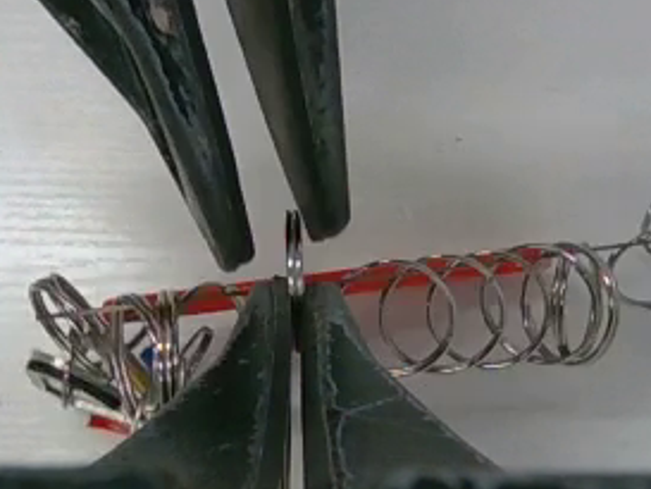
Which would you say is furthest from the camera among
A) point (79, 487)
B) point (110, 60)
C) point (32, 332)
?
point (32, 332)

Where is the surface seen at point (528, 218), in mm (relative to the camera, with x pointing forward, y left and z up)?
(259, -56, 7)

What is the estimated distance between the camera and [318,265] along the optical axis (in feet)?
0.83

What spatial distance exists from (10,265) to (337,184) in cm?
14.4

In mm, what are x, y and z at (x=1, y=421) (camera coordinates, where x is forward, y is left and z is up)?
(240, 83, -45)

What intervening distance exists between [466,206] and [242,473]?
191 millimetres

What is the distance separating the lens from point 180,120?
123mm

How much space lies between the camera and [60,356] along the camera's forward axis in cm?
24.4

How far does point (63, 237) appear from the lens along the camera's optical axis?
0.829ft

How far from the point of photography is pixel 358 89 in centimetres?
26.7

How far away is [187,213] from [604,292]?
0.376ft

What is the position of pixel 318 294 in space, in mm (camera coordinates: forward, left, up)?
(134, 1, -7)

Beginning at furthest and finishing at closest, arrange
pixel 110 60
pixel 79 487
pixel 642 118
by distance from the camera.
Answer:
1. pixel 642 118
2. pixel 110 60
3. pixel 79 487

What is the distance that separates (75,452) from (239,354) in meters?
0.15

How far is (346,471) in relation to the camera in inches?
3.02

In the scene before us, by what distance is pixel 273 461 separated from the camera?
8.0 centimetres

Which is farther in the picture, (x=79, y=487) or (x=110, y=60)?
(x=110, y=60)

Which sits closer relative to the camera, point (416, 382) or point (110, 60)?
point (110, 60)

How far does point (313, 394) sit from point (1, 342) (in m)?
0.17

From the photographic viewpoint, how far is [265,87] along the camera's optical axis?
12.9cm

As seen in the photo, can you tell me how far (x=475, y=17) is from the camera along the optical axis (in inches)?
10.78

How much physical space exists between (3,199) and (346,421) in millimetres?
191

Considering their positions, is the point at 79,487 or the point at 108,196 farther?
the point at 108,196
